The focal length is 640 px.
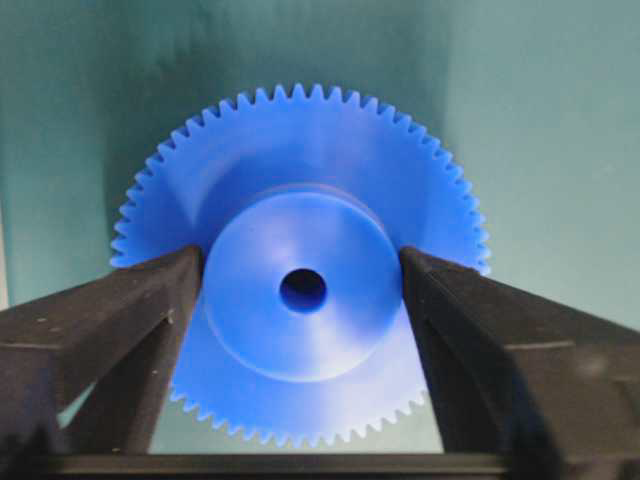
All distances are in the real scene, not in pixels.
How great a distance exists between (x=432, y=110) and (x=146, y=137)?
7.9 cm

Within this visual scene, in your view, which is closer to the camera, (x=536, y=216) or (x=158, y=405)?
(x=158, y=405)

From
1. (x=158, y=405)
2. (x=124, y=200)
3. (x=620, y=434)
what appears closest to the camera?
(x=620, y=434)

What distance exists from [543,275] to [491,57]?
6.4 cm

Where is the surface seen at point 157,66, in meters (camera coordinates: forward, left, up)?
(0.169, 0.040, 0.045)

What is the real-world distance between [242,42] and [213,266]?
6.0 cm

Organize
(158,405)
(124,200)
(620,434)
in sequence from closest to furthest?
(620,434) → (158,405) → (124,200)

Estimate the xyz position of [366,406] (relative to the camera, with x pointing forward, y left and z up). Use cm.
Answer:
(17.8, -1.6, -4.8)

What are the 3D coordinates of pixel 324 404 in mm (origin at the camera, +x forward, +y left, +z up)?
(177, -4, -47)

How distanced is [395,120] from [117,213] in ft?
0.262

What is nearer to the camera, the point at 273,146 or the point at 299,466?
the point at 299,466

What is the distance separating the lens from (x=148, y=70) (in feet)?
0.555

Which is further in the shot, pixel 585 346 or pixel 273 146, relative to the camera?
pixel 273 146

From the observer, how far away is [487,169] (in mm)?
179

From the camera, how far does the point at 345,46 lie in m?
0.170

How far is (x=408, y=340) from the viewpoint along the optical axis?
0.172 m

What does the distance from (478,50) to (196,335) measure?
10.8 centimetres

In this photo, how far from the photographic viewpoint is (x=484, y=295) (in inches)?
4.77

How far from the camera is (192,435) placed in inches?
7.76

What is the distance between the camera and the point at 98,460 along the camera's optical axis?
8.8cm

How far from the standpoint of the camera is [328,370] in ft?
0.541

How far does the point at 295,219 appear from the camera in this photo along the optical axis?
0.509ft

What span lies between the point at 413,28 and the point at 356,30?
15 mm
